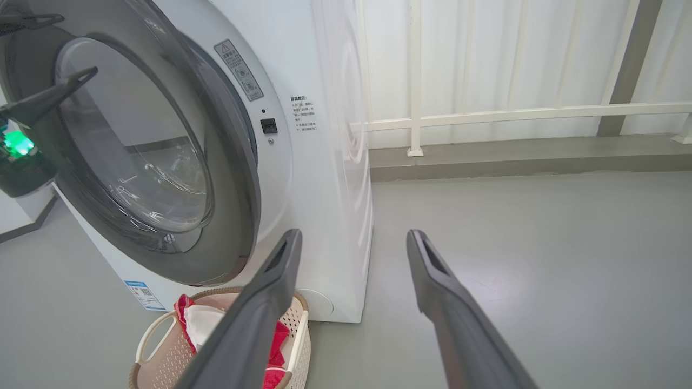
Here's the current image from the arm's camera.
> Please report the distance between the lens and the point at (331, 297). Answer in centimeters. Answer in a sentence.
The range from the camera to the point at (331, 297) is 52.4 cm.
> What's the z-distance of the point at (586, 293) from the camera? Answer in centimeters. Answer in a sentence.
The camera is separated from the point at (586, 293) by 56.4 cm.
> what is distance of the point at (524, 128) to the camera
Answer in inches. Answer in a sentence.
In camera coordinates, the point at (524, 128) has a depth of 47.1 in.
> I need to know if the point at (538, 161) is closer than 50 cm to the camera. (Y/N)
N.
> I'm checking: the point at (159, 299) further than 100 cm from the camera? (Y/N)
N.
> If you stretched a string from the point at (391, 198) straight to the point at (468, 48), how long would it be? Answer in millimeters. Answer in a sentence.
Between the point at (391, 198) and the point at (468, 48), the distance is 668 mm.
